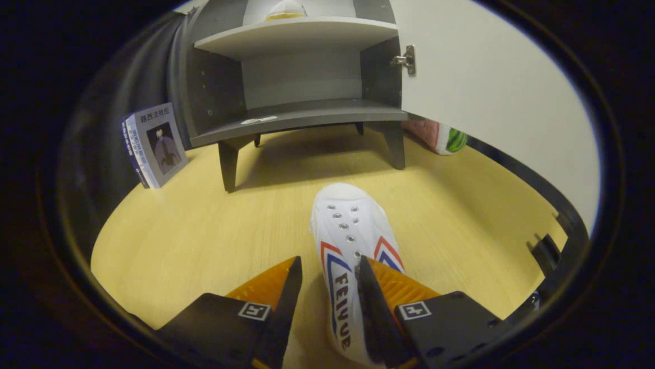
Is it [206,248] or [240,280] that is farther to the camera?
[206,248]

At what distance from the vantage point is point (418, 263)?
0.163 metres

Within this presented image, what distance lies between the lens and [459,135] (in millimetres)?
342

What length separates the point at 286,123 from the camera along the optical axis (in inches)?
9.33

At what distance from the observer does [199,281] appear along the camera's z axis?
0.487ft

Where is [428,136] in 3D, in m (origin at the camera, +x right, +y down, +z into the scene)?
(0.250, -0.139, 0.393)

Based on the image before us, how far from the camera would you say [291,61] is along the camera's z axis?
0.376 m

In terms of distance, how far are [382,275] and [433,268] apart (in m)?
0.097

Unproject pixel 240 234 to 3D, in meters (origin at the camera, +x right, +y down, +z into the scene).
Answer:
(-0.117, 0.075, 0.217)

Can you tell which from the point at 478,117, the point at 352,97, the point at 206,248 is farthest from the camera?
the point at 352,97

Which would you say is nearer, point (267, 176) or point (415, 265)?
point (415, 265)

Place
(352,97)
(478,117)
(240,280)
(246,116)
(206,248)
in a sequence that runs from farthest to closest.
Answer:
(352,97) > (246,116) > (206,248) > (240,280) > (478,117)

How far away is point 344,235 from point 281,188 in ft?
0.574

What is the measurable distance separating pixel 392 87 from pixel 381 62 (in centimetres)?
8.3

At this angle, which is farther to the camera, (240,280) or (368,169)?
(368,169)

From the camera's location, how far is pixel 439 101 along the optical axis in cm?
17.1

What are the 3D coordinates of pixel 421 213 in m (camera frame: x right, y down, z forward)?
(0.129, 0.046, 0.229)

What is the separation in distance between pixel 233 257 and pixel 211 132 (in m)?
0.203

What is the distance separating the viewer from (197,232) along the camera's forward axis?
0.717ft

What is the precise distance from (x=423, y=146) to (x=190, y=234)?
1.819 feet

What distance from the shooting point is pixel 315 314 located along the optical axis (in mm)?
127

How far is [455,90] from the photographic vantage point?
140 mm

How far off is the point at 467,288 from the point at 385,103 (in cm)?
37.7
